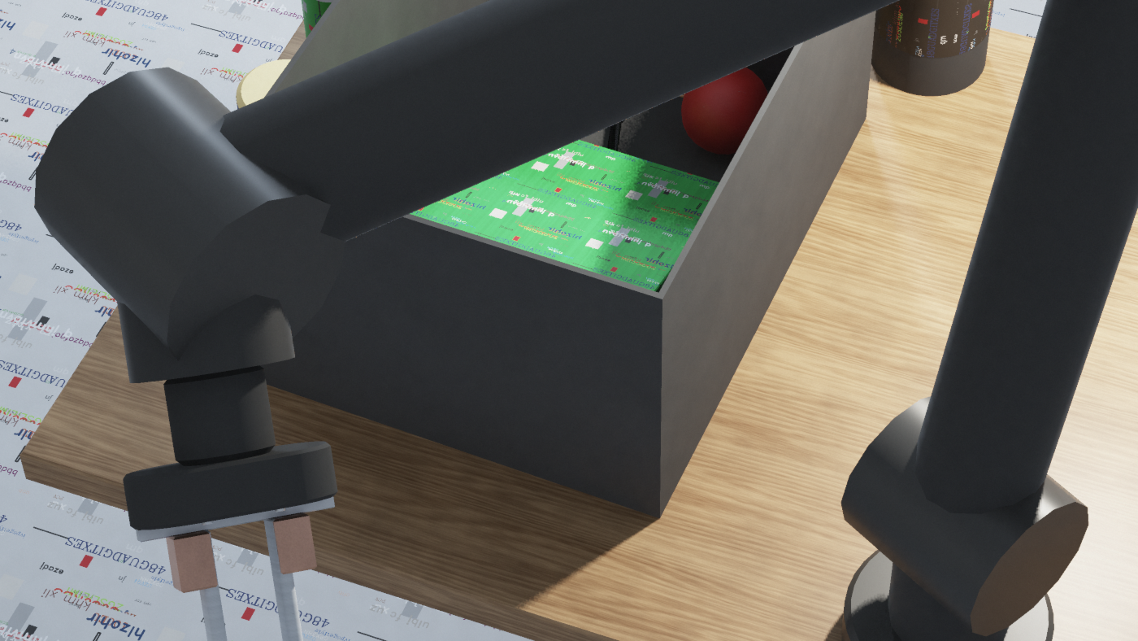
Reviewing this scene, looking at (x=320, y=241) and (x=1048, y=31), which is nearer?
(x=320, y=241)

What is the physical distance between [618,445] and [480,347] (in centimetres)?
10.9

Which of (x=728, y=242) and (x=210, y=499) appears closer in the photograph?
(x=210, y=499)

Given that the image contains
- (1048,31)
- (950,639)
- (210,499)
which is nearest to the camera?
(210,499)

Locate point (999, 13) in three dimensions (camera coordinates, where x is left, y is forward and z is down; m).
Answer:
(-0.482, 3.106, -0.343)

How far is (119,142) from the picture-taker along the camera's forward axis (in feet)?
4.107

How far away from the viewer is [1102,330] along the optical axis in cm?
192.3

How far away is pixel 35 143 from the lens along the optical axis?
118.14 inches

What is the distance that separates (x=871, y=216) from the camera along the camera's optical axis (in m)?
1.997

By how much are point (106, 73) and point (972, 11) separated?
1325 mm

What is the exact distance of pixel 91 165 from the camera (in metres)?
1.253

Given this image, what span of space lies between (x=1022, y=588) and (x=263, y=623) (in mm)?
1109

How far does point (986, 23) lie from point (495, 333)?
51.2 centimetres

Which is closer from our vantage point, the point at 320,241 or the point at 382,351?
the point at 320,241

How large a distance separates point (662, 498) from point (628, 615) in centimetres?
8.6

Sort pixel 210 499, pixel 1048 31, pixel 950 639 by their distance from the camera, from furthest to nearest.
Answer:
pixel 950 639, pixel 1048 31, pixel 210 499

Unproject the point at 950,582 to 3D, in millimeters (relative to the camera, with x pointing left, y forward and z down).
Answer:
(-221, 1609, 152)

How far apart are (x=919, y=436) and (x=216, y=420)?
513 mm

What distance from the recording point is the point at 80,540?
2.656 meters

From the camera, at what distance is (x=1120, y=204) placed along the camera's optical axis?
4.748ft

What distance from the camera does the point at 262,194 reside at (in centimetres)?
122.6

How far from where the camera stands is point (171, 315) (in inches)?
48.28

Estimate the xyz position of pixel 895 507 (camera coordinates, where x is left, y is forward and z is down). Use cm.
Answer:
(-19.1, 162.6, 10.9)
